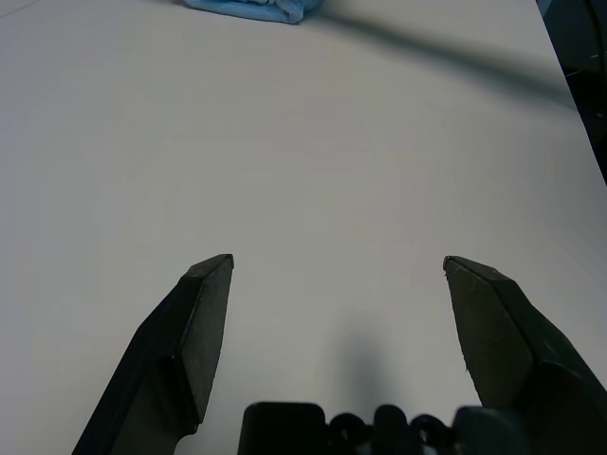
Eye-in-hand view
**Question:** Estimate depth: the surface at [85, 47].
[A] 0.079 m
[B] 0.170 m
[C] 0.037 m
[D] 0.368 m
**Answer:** D

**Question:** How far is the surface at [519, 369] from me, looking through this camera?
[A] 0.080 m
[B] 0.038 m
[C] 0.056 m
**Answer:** A

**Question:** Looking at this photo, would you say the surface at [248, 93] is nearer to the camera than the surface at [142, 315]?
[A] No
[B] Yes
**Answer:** A

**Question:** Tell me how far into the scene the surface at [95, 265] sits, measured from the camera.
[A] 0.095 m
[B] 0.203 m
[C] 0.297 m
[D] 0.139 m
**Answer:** B

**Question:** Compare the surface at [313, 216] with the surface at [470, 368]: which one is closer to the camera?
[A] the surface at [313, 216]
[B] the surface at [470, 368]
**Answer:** B

